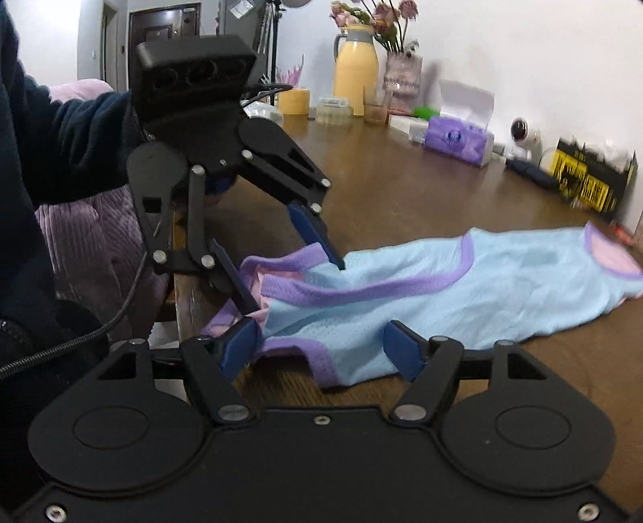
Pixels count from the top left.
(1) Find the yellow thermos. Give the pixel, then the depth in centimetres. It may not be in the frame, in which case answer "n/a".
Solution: (356, 72), 79.6 cm
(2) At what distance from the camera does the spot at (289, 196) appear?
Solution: Close to 22.0 cm.
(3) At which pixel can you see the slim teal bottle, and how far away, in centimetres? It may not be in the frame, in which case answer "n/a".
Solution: n/a
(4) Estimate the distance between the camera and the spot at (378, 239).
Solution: Looks like 27.9 cm.
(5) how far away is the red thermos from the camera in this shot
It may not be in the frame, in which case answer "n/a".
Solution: n/a
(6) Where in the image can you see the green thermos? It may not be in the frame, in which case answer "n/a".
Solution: n/a
